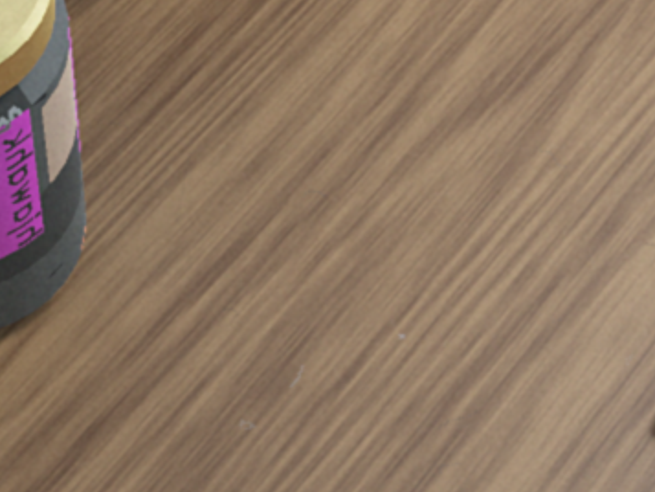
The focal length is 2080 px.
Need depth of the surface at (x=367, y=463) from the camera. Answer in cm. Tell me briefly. 53 cm or so.
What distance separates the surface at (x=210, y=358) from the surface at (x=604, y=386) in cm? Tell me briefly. About 10 cm apart.
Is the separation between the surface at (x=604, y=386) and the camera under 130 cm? Yes
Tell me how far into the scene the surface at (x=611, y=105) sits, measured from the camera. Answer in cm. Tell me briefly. Close to 60 cm.
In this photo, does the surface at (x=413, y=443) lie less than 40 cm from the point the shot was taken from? No
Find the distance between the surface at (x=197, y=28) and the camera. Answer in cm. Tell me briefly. 61 cm or so.
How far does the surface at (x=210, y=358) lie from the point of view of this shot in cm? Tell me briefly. The surface at (x=210, y=358) sits about 55 cm away.
